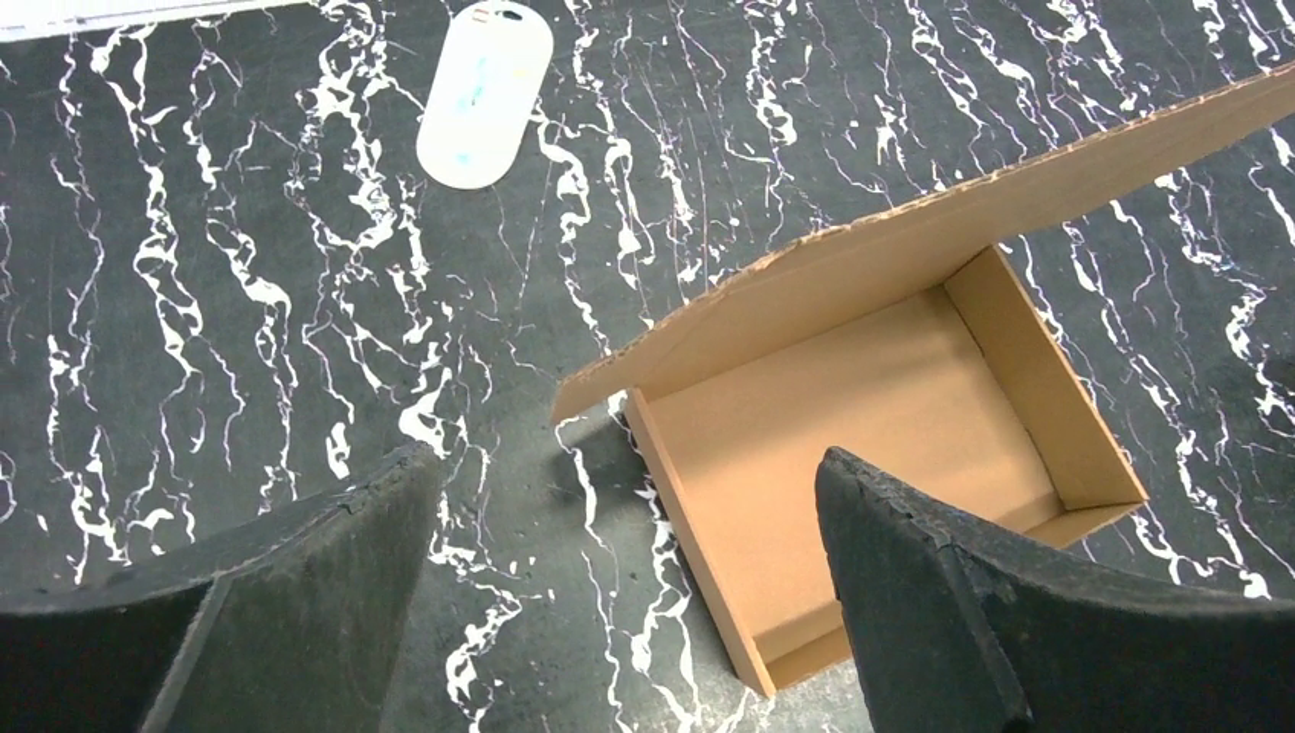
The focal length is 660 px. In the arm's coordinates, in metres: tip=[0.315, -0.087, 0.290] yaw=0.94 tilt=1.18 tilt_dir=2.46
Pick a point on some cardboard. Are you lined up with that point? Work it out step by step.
Cardboard: at (869, 347)
Spot straight below the gripper: (580, 530)
Offset right in the picture ≈ 0.199 m
Offset up in the picture ≈ 0.126 m
Picture right, in the arm's axes = (cos(yaw), sin(yaw)) = (cos(0.94), sin(0.94)) = (0.590, 0.808)
Picture up, in the arm's axes = (-sin(yaw), cos(yaw)) = (-0.808, 0.590)
Move = offset right * picture right + offset up * picture up = 0.199 * (0.590, 0.808) + 0.126 * (-0.808, 0.590) = (0.016, 0.235) m
Target = tip + move = (0.315, -0.087) + (0.016, 0.235) = (0.331, 0.148) m
Length of the move = sqrt(0.016^2 + 0.235^2) = 0.236 m
Lined up (within 0.02 m)? 0.236 >= 0.02, so no
